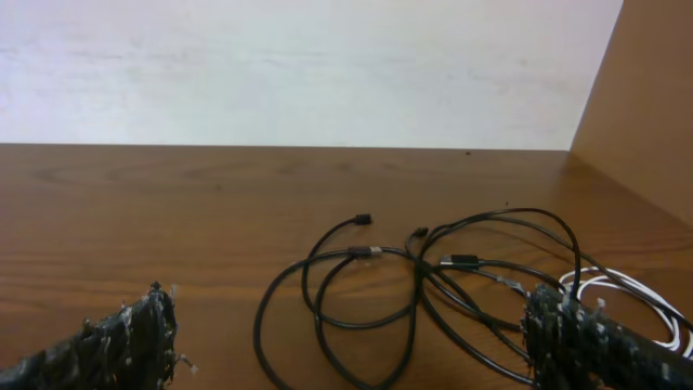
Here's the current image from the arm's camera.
### In this picture, how far from the camera is the spot at pixel column 361, row 220, in centimetres? Answer in a sentence.
The depth is 42.6 centimetres.

### In this picture, how far from the camera is the spot at pixel column 157, row 226, in centimetres? Answer in a sentence.
The depth is 39.3 centimetres.

### In this picture, how far from the camera is the spot at pixel column 322, row 371, in centimetres? Answer in a sentence.
The depth is 25.9 centimetres.

### In this picture, how far from the camera is the spot at pixel column 427, row 173, in centimetres? Answer in a sentence.
The depth is 55.6 centimetres.

### In this picture, how far from the camera is the spot at pixel column 298, row 246, in centimetres? Answer in a sentence.
The depth is 38.0 centimetres.

### In this picture, how far from the camera is the spot at pixel column 331, row 346, in centimetres? Answer in a sentence.
The depth is 27.8 centimetres.

### Is the spot at pixel column 623, row 242 more distant from the camera than 60 centimetres? (Y/N)
N

